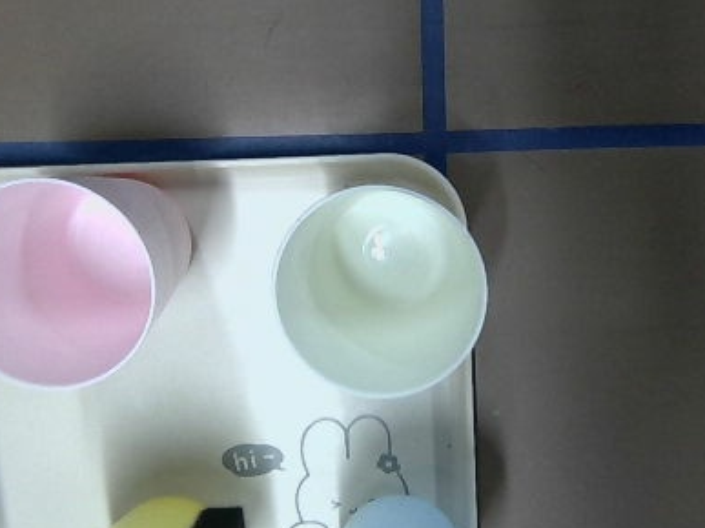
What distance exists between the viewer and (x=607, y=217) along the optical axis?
37.1 centimetres

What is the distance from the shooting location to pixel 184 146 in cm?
38.2

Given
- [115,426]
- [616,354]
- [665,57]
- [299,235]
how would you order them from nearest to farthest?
[299,235] < [665,57] < [616,354] < [115,426]

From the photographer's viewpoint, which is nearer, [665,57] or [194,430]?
[665,57]

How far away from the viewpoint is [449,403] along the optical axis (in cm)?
39.5

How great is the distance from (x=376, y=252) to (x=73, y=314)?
0.424 feet

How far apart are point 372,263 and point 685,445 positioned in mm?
172

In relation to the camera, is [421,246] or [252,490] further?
[252,490]

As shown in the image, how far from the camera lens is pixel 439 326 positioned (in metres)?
0.347

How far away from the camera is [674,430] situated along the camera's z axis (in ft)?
1.276

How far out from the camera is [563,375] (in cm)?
38.9

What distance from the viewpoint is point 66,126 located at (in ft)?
1.263

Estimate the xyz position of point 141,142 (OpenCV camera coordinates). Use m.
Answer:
(-0.093, -0.054, 0.384)

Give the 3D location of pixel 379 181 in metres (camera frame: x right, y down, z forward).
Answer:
(0.012, -0.037, 0.374)

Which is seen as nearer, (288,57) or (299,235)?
(299,235)

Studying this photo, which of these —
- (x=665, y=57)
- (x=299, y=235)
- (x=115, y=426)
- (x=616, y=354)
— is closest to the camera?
(x=299, y=235)

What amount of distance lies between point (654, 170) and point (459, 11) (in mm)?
112

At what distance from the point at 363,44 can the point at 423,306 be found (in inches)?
4.70

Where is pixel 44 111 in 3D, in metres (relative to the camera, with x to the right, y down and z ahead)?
(-0.134, -0.067, 0.385)

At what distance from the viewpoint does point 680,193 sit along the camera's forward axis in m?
0.366

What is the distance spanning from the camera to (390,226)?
1.245 ft

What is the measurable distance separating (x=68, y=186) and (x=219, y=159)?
0.286 ft

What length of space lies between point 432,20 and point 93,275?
185mm
